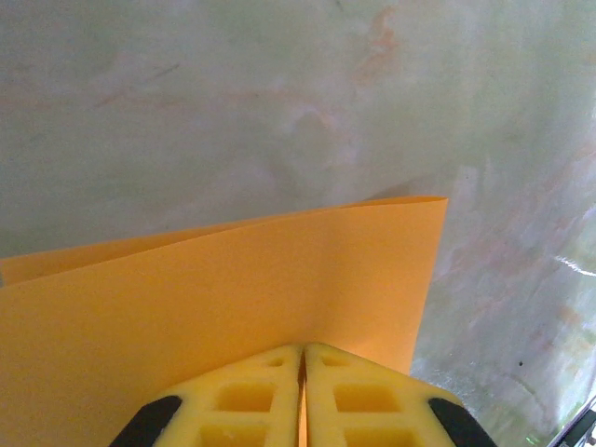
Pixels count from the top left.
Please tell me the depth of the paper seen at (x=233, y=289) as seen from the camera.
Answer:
7.4 centimetres
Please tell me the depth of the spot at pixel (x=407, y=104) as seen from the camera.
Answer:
8.7 centimetres
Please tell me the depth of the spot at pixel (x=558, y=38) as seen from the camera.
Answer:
11.6 centimetres
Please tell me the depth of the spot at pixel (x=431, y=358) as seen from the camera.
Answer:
13.8 centimetres
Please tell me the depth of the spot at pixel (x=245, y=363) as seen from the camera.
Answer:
7.7 centimetres
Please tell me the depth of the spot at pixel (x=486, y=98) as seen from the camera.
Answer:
10.4 centimetres
